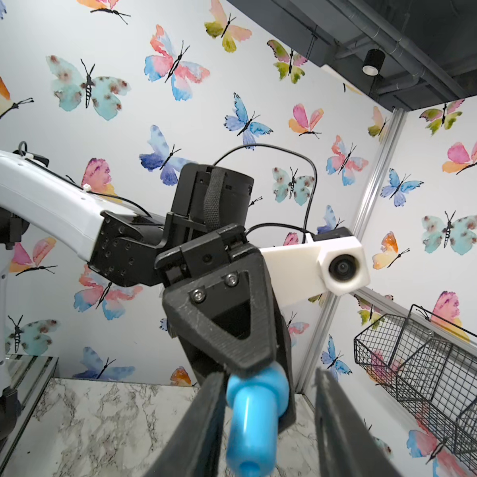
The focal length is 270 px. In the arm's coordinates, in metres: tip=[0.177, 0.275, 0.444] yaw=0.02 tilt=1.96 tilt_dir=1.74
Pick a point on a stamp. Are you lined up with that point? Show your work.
Stamp: at (253, 417)
Spot straight below the gripper: (264, 389)
Offset right in the picture ≈ -0.002 m
Offset up in the picture ≈ -0.008 m
Picture right, in the arm's axes = (cos(yaw), sin(yaw)) = (cos(0.02), sin(0.02)) = (1.000, 0.020)
Picture up, in the arm's axes = (-sin(yaw), cos(yaw)) = (-0.020, 1.000)
Move = offset right · picture right + offset up · picture up = -0.002 · (1.000, 0.020) + (-0.008) · (-0.020, 1.000) = (-0.002, -0.008) m
Target = tip + move = (0.177, 0.275) + (-0.002, -0.008) = (0.175, 0.267) m
Length of the move = √((-0.002)² + (-0.008)²) = 0.008 m
Lined up (within 0.02 m)? 0.008 < 0.02, so yes
